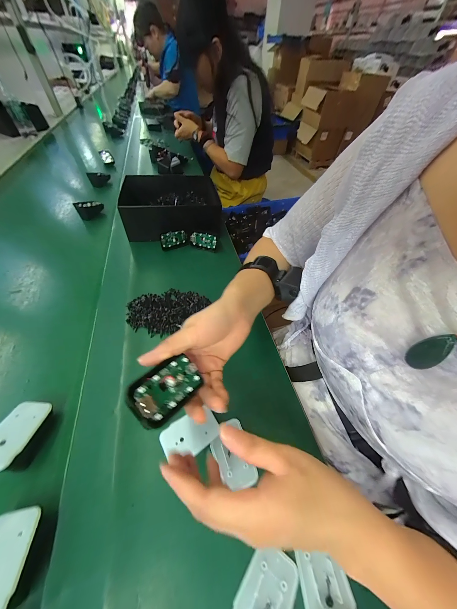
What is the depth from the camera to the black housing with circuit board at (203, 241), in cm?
50.7
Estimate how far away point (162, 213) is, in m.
0.509
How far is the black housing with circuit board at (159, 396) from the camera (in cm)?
18.4
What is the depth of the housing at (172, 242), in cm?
50.3
